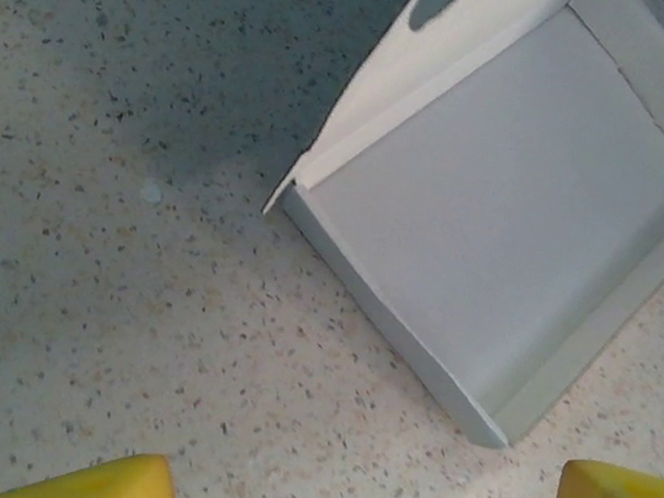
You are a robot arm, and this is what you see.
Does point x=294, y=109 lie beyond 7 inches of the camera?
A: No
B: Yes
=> B: Yes
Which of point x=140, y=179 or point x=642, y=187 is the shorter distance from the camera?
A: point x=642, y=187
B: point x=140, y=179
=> B: point x=140, y=179
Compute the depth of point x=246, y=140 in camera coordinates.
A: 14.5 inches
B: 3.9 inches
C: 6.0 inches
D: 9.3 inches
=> D: 9.3 inches
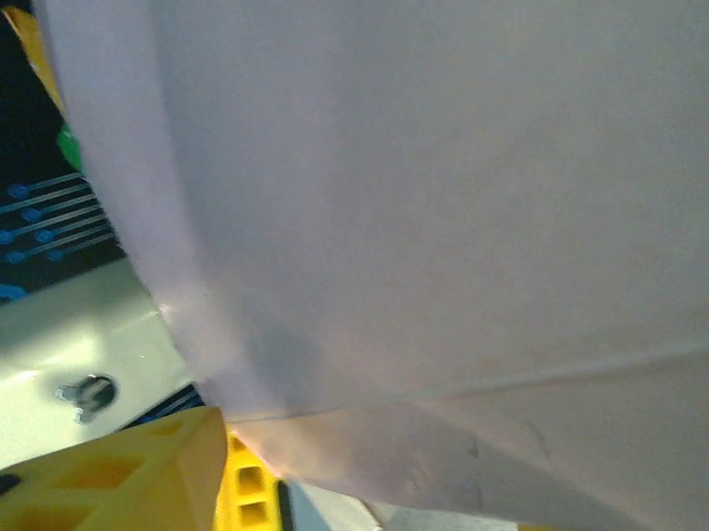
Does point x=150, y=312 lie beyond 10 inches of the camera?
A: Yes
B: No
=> A: Yes
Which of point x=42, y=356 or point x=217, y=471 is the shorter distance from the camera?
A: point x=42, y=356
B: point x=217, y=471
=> B: point x=217, y=471
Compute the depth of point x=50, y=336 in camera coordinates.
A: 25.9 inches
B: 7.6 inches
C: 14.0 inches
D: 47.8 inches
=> C: 14.0 inches
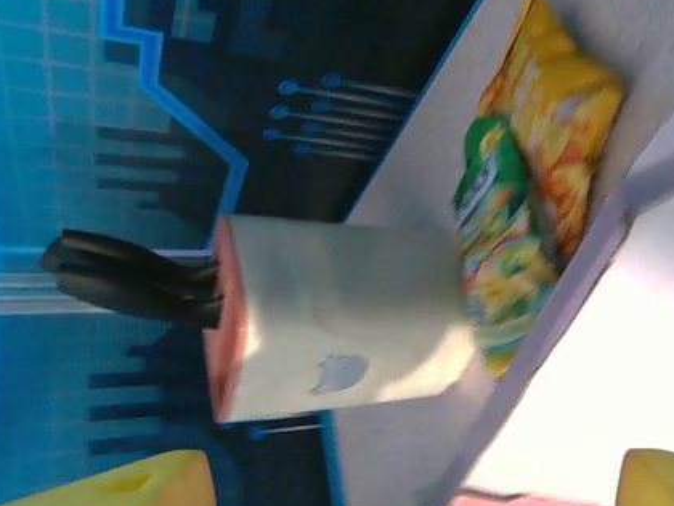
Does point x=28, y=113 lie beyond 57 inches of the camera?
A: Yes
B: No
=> B: No
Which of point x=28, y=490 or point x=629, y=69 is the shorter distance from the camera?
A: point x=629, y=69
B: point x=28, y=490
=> A: point x=629, y=69
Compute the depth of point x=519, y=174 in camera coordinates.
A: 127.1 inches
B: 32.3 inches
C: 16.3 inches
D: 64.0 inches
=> C: 16.3 inches
